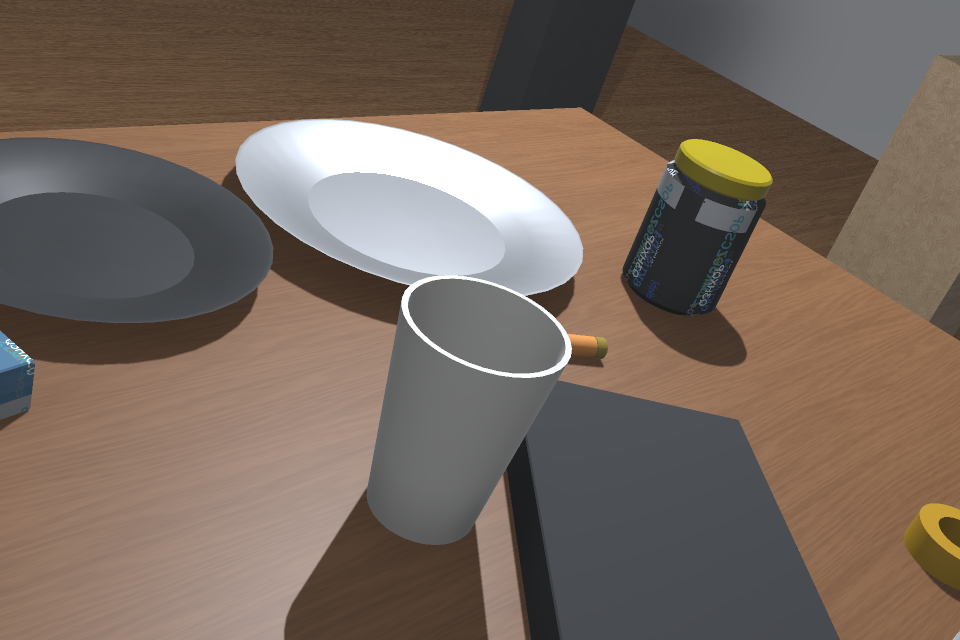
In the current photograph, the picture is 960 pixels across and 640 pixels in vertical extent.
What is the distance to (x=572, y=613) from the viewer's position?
1.467ft

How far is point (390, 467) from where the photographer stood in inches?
19.08

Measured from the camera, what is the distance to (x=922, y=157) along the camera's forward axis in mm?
2806

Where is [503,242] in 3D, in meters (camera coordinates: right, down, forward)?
(0.018, -0.060, 0.802)

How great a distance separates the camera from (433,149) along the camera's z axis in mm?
880

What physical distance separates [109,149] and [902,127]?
2.581 meters

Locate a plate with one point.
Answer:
(407, 205)

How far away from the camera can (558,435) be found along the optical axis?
55.7cm

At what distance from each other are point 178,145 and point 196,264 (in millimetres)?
179

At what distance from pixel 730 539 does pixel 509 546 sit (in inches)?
4.43

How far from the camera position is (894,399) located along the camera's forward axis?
790 mm

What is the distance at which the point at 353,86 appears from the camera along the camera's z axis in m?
3.485

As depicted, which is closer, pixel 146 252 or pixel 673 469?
pixel 673 469

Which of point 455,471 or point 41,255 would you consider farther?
point 41,255

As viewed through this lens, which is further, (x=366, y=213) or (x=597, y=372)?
(x=366, y=213)

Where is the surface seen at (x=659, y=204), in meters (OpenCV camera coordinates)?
(0.134, -0.086, 0.776)

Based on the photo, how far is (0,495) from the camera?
44.6 centimetres

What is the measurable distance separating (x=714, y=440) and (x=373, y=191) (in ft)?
1.134
